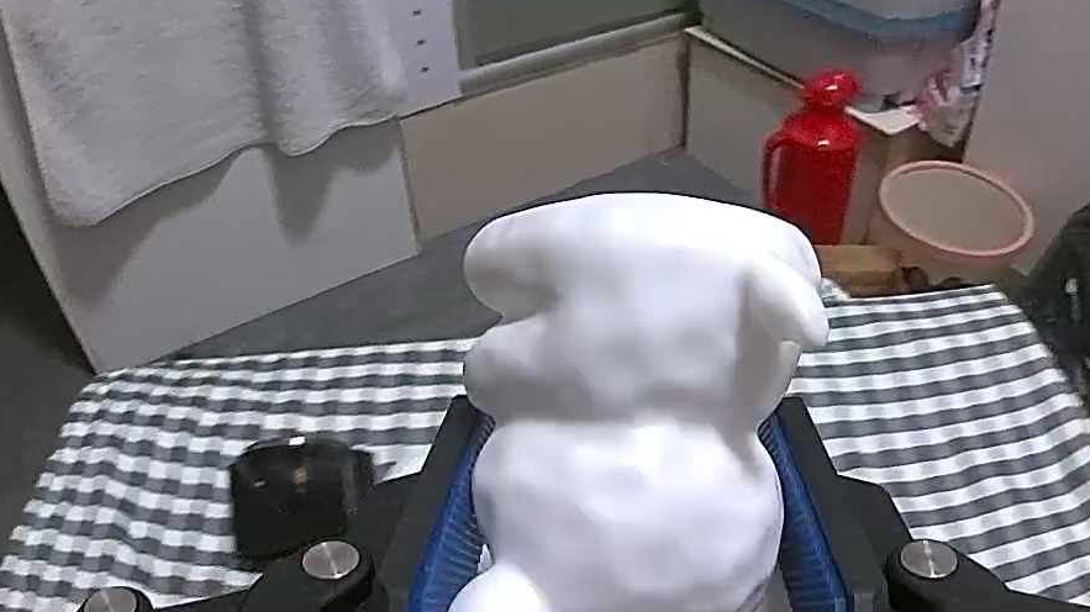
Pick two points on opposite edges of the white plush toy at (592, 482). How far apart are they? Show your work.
True size ~ 3.7 cm
Edges: (474, 477), (779, 492)
Apparent size = sqrt((779 - 474)**2 + (492 - 477)**2) = 305 px
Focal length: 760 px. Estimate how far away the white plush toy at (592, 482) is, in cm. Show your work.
Depth = focal length * true size / apparent size = 760 * 3.7 / 305 = 9.2 cm
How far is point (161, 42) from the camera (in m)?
0.835
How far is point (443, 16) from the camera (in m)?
1.151
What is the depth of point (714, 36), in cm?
137.3
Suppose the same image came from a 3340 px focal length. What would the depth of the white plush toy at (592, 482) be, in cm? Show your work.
Depth = focal length * true size / apparent size = 3340 * 3.7 / 305 = 40.5 cm
